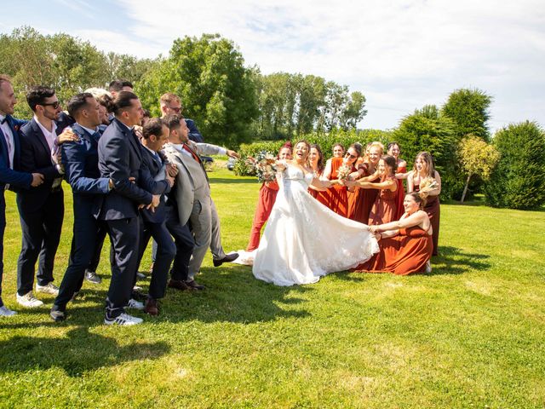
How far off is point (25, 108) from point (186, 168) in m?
41.0

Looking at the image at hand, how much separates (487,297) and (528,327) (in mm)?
1081

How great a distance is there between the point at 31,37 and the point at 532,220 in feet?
190

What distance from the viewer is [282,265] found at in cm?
659

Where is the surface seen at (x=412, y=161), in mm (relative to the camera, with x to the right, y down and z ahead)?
(7251, -2226, 19703)

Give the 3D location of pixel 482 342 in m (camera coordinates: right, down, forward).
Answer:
(2.53, 1.67, 4.58)

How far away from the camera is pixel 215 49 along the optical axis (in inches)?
1357

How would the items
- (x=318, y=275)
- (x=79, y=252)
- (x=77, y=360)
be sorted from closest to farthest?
1. (x=77, y=360)
2. (x=79, y=252)
3. (x=318, y=275)

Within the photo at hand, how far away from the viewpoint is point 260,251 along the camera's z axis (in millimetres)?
6785

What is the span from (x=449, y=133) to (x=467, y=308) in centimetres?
1648

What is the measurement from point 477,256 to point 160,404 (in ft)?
27.0

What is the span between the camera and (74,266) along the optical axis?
445cm

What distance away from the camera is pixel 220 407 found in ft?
10.6

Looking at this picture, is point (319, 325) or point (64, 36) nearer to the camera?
point (319, 325)

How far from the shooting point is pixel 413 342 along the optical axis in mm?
4484

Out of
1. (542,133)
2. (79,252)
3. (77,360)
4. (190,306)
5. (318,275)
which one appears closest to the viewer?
(77,360)

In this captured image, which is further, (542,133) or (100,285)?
(542,133)

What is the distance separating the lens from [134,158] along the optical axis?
4297 millimetres

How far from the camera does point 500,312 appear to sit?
5.61m

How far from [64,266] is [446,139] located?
61.4 feet

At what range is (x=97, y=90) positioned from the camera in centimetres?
550

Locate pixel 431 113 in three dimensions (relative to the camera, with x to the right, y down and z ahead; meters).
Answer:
(8.53, -4.87, 20.44)

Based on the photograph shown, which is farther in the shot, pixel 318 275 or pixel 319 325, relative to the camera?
pixel 318 275
